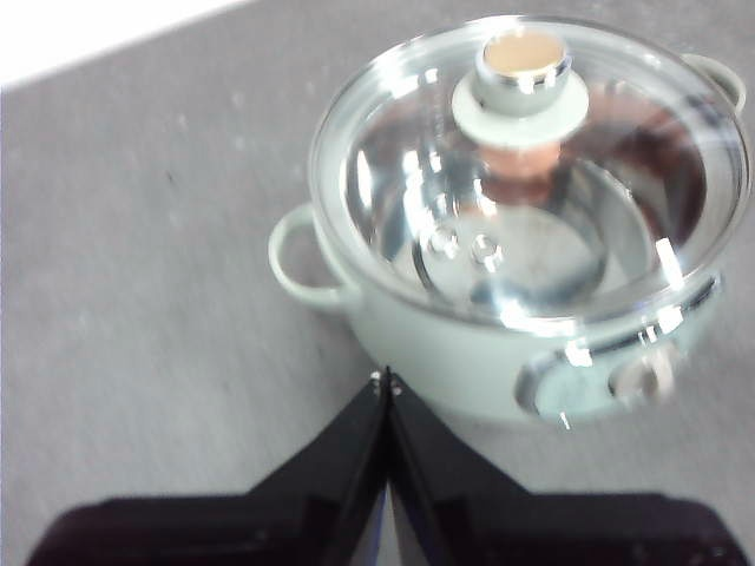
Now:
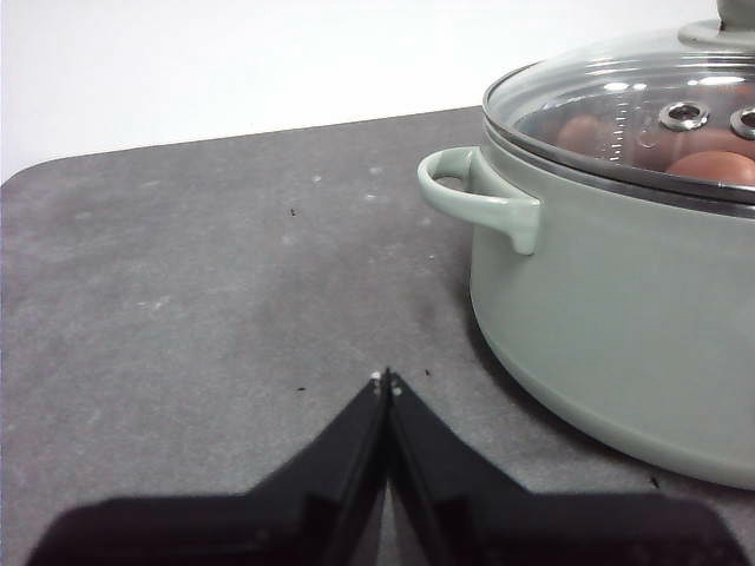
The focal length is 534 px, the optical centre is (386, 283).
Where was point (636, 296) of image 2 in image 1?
[431, 347]
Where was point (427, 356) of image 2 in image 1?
[320, 338]
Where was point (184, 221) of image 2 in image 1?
[68, 206]
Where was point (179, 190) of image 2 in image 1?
[48, 160]
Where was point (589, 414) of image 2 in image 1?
[424, 388]
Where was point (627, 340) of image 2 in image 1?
[433, 364]
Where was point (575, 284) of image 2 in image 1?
[395, 332]
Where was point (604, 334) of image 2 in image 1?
[419, 359]
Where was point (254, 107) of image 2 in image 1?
[87, 24]
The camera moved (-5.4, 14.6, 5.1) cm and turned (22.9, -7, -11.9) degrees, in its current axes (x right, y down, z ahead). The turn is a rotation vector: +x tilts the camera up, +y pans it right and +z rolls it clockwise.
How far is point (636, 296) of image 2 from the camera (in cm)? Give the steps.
In image 1: (431, 347)
Lens distortion: small
With the camera's turn undone = (431, 347) rotated by (-22.9, 7, 11.9) degrees = (468, 608)
Disparity in y = 608 - 296 = 312 px
Pixels from centre = 608 - 283 = 325 px
Depth = (focal length × move down - pixels from centre × move ahead) / disparity = (534 × 14.6 - 325 × 5.1) / 312 = (7796.4 - 1657.5) / 312 = 6138.9 / 312 = 19.7 cm
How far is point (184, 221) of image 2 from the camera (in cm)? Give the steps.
In image 1: (68, 206)
Lens distortion: small
With the camera's turn undone = (68, 206) rotated by (-22.9, 7, 11.9) degrees = (150, 365)
Disparity in y = 365 - 221 = 144 px
Pixels from centre = 365 - 283 = 82 px
Depth = (focal length × move down - pixels from centre × move ahead) / disparity = (534 × 14.6 - 82 × 5.1) / 144 = (7796.4 - 418.2) / 144 = 7378.2 / 144 = 51.2 cm
